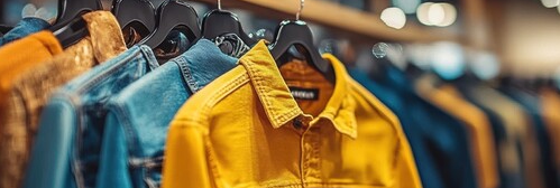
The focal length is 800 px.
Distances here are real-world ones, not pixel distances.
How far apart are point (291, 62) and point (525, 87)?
11.3ft

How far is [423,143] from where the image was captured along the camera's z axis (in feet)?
8.82

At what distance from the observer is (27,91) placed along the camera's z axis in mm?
1244

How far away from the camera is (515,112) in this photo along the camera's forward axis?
11.8 ft

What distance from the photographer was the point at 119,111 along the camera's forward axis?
1277 mm

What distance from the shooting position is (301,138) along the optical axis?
1622 millimetres

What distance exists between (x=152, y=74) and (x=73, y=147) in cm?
21

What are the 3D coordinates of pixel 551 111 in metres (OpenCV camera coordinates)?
(1.56, 0.10, 4.55)

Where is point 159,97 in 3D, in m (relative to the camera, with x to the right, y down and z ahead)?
(-0.21, 0.01, 1.39)

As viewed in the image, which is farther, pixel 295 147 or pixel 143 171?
pixel 295 147

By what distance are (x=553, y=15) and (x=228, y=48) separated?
8595mm

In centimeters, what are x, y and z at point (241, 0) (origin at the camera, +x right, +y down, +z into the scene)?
(-9, -23, 195)

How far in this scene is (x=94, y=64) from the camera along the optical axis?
1.41 m

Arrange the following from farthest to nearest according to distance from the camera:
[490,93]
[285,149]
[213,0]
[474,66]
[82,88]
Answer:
[474,66], [490,93], [213,0], [285,149], [82,88]

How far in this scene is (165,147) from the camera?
138cm

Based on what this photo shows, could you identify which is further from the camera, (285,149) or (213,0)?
(213,0)

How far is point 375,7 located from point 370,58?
110cm

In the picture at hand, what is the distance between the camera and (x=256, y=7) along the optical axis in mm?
2070

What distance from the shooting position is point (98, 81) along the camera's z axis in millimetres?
1303

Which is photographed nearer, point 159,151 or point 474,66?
point 159,151

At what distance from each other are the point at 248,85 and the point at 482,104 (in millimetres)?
2066

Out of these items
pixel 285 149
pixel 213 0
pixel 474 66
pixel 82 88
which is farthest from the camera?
pixel 474 66

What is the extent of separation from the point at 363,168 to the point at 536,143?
2.49 m
